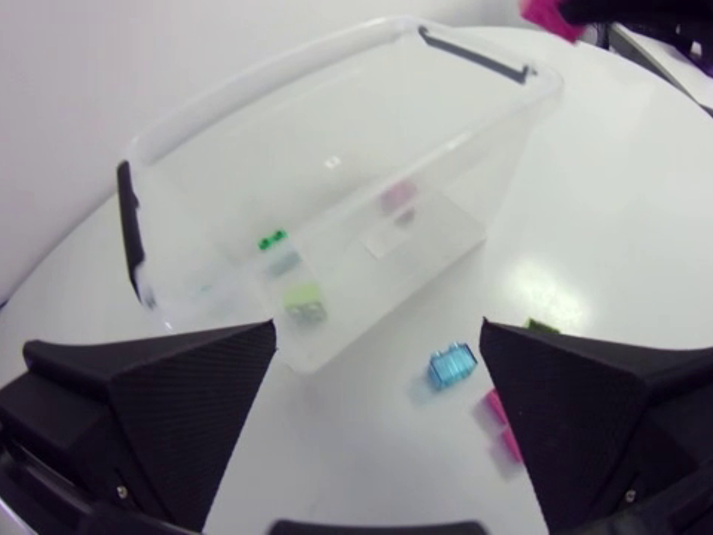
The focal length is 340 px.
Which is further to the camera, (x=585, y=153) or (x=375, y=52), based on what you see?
(x=585, y=153)

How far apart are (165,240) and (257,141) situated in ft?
0.42

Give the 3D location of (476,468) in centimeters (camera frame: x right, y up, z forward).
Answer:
(8.9, -15.8, 21.5)

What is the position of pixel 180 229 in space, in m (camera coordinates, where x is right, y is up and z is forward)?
(-0.130, 0.026, 0.223)

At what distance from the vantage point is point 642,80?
18.41 inches

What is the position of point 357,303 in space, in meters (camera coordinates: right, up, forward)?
(0.000, -0.025, 0.233)

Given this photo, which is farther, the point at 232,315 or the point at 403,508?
the point at 403,508

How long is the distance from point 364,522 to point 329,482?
4.4 centimetres

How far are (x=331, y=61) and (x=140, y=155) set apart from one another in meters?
0.18

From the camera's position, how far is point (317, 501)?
0.720 ft

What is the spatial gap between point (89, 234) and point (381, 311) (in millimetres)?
500

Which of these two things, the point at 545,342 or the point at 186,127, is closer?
the point at 545,342

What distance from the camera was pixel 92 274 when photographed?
384 millimetres

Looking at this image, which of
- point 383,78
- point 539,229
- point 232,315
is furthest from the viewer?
point 539,229

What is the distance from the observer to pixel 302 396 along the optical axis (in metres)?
0.27

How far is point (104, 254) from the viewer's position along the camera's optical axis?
0.40 meters

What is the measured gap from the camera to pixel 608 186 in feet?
1.09

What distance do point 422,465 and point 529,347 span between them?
0.666ft

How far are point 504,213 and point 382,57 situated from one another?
0.675 ft

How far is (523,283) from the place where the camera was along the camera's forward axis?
28.9 centimetres

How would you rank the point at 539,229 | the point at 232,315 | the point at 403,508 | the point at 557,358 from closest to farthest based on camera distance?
the point at 557,358 → the point at 232,315 → the point at 403,508 → the point at 539,229

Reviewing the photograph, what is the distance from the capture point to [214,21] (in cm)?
40.1

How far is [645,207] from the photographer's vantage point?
0.31m
